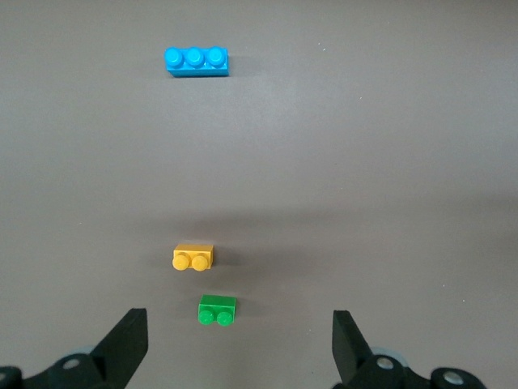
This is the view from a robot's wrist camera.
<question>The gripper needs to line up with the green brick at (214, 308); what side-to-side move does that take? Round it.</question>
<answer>My estimate is 3 in left.</answer>
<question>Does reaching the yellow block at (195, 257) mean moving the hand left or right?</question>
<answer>Should be left.</answer>
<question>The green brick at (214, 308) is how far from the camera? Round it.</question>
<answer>I'd estimate 21 in.</answer>
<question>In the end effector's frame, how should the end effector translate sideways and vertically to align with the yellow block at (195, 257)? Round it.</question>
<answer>To center the yellow block at (195, 257) on the tool axis, the gripper moves 4 in left and 3 in down.</answer>
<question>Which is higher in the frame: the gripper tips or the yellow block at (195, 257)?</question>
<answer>In the frame, the yellow block at (195, 257) appears higher than the gripper tips.</answer>
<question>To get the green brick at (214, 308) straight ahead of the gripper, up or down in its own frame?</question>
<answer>In the end effector's frame, pointing straight at the green brick at (214, 308) requires the gripper to move down.</answer>
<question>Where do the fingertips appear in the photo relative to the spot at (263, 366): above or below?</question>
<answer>In the photo, the fingertips are above the spot at (263, 366).</answer>
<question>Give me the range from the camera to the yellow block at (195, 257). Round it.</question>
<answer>The camera is 21 in from the yellow block at (195, 257).</answer>
